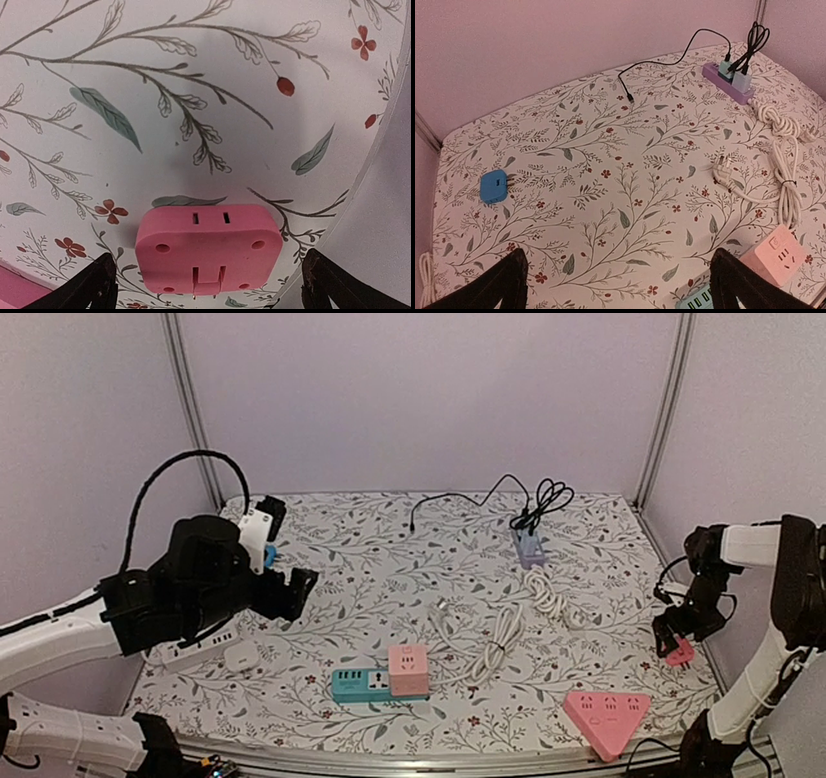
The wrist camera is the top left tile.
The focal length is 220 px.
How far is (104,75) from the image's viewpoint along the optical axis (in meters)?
0.066

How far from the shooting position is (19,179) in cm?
8.0

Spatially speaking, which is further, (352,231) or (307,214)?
(352,231)

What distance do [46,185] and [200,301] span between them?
129mm

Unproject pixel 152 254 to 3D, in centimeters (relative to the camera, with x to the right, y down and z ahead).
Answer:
(-2.3, 4.2, 8.3)

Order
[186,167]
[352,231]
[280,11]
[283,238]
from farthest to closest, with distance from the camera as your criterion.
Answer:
1. [352,231]
2. [283,238]
3. [186,167]
4. [280,11]

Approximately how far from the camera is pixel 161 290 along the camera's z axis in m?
0.098

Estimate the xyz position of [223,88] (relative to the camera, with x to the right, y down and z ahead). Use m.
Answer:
(0.006, -0.022, 0.072)

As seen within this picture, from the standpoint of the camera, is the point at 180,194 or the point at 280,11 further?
the point at 180,194

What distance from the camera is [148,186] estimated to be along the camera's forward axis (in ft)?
0.286

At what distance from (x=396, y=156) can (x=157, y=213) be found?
15.2 cm

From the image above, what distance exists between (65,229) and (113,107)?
7.4 cm

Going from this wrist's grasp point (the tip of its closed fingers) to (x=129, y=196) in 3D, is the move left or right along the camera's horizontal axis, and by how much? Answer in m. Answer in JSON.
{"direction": "left", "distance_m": 0.034}

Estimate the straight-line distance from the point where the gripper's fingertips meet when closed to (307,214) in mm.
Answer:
56

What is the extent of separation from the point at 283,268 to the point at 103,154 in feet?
0.417

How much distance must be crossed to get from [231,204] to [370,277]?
0.139 meters

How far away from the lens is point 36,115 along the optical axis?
0.069 meters

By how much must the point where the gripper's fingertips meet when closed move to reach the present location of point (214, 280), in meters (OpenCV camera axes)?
(0.003, 0.010, 0.003)

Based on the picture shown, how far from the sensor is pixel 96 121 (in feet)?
0.240

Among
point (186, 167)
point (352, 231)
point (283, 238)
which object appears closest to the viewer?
point (186, 167)

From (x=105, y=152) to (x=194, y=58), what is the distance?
0.157ft

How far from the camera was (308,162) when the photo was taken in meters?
0.089

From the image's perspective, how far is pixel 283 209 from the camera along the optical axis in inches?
3.93

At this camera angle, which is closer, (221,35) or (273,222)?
(221,35)

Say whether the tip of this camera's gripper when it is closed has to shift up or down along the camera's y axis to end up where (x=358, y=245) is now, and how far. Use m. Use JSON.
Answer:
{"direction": "down", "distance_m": 0.020}

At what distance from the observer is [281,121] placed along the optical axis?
0.260ft

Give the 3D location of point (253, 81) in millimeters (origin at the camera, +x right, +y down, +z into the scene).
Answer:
(16, -25, 72)
